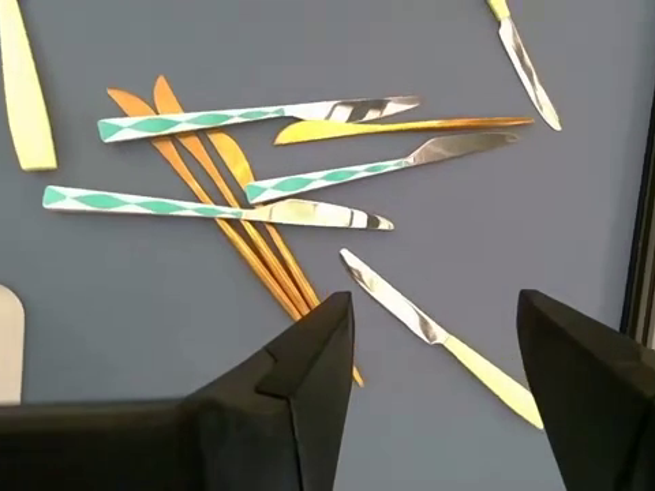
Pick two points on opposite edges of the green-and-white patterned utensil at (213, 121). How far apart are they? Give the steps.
True size ≈ 22.4 cm
Endpoints: (100, 131), (417, 105)
Apparent size = √((417 - 100)² + (131 - 105)²) = 318 px
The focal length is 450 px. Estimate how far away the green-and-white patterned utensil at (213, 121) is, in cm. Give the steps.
Distance from the camera = focal length · true size / apparent size = 450 · 22.4 / 318 = 31.7 cm
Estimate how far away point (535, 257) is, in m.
0.38
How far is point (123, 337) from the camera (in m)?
0.29
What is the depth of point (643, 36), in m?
0.43
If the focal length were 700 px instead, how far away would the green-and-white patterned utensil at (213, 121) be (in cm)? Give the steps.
Distance from the camera = focal length · true size / apparent size = 700 · 22.4 / 318 = 49.3 cm
